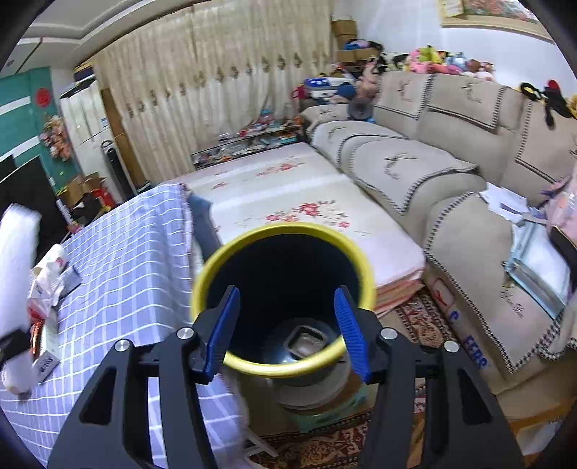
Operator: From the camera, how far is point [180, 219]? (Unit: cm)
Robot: Approx. 37.9 cm
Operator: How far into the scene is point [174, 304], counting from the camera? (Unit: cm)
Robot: Approx. 23.5 cm
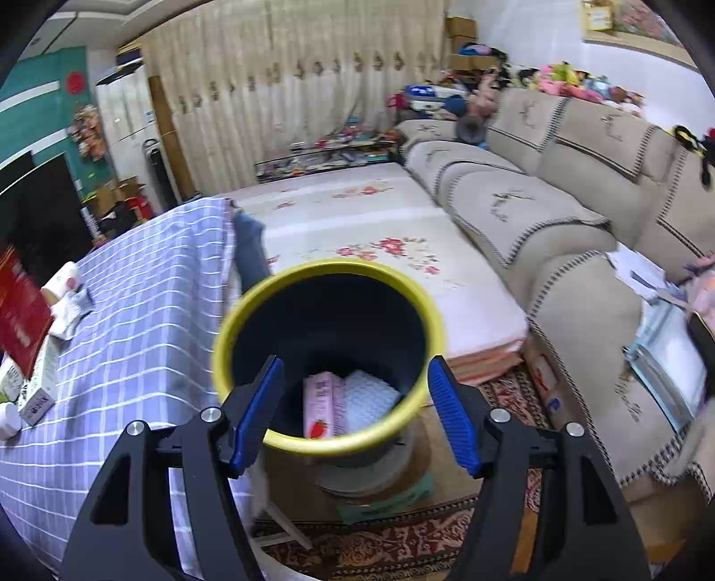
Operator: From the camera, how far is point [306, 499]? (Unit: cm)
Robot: Approx. 61.8 cm
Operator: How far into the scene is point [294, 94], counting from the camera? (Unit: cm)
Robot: Approx. 202.8 cm
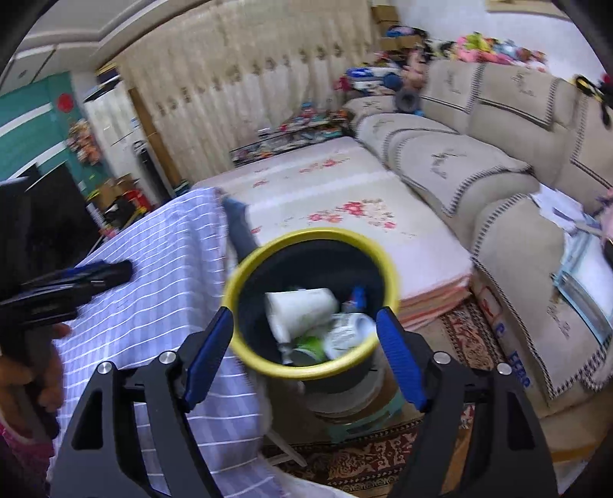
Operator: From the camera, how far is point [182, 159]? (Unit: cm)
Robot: Approx. 243.2 cm
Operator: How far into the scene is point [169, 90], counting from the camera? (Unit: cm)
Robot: Approx. 187.4 cm
